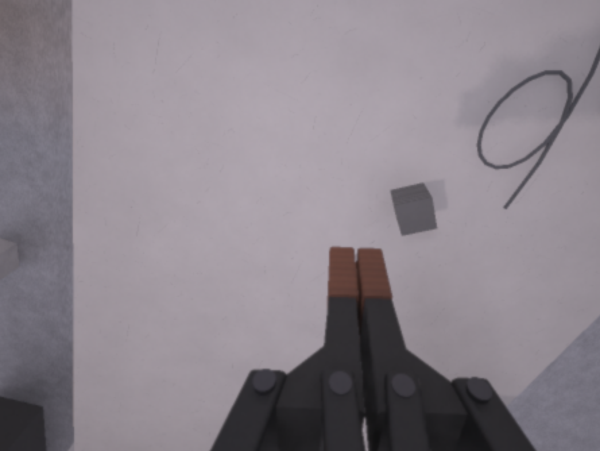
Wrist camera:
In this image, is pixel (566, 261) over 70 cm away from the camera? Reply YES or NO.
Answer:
NO
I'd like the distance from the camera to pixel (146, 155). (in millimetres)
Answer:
That's 284 mm.
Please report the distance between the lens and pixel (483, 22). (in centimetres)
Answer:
I'd estimate 19.3 cm.
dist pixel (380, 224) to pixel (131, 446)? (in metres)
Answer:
Close to 0.548 m.
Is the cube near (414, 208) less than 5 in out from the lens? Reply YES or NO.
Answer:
NO
